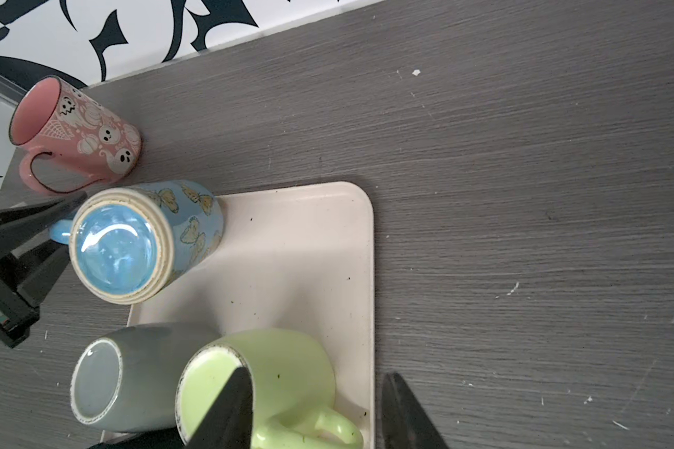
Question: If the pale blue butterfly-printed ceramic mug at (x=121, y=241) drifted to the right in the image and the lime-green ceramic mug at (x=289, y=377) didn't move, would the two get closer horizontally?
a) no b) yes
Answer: b

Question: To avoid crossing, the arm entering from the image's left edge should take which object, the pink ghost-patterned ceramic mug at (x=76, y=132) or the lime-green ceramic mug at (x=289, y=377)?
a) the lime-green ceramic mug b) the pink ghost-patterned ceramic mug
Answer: b

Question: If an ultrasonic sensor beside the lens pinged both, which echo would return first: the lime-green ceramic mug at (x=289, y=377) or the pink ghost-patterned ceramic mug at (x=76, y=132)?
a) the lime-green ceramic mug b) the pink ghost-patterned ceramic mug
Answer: a

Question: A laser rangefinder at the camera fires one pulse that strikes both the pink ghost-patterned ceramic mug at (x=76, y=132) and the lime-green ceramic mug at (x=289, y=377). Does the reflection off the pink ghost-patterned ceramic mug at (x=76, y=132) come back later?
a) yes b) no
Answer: a

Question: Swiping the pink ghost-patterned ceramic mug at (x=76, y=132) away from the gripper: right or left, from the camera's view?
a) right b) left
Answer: b

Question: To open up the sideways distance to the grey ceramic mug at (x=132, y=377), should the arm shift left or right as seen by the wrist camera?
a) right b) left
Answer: a

